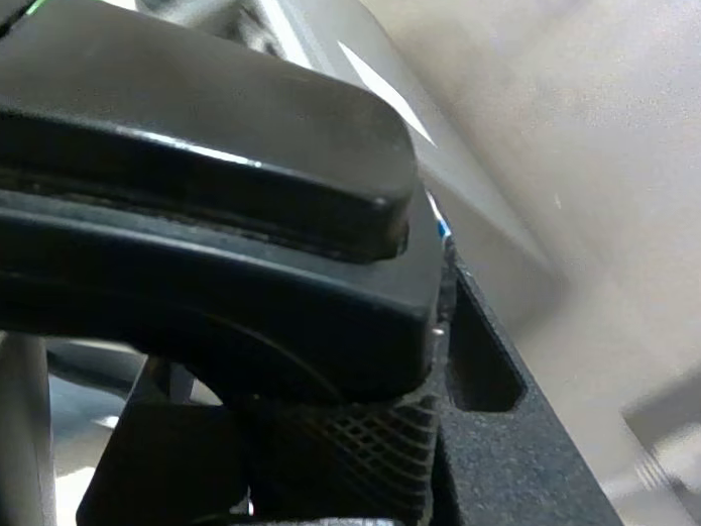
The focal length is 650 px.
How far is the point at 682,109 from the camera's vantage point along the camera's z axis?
0.557 m

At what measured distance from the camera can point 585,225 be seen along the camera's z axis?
589 millimetres

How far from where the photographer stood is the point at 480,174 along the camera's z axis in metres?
0.608

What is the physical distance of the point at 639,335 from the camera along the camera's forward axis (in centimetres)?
54.6

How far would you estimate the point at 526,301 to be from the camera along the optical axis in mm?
587

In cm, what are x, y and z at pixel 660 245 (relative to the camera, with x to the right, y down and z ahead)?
(24.3, -1.5, 55.0)

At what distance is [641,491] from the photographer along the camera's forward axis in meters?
0.513

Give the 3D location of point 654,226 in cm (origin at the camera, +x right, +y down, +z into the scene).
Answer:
(24.2, -3.0, 55.6)

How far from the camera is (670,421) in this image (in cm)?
51.5

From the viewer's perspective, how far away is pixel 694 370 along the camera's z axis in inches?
20.22

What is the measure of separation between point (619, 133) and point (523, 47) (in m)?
0.140

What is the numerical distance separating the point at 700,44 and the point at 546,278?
0.227 m

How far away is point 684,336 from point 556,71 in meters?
0.264

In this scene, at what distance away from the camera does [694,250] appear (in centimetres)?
53.3

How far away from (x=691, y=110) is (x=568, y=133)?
0.096 m

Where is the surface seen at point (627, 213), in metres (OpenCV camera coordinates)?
(0.228, -0.042, 0.571)
